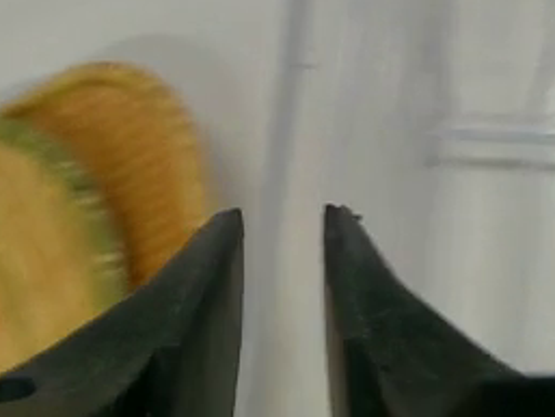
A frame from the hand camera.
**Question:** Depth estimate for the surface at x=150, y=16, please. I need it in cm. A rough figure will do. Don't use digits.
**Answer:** Forty-one centimetres.

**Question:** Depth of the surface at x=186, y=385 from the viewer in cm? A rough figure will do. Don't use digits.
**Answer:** Eight centimetres.

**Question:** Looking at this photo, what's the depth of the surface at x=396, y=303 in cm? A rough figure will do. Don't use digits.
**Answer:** Ten centimetres.

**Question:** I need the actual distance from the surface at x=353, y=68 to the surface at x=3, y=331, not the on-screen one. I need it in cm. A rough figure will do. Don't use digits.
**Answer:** Eighteen centimetres.

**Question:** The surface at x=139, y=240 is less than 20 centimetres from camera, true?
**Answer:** No.

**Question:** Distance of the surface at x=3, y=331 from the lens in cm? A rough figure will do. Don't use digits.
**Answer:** Thirty-five centimetres.

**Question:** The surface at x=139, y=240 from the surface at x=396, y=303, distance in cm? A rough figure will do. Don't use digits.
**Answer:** Twenty-three centimetres.

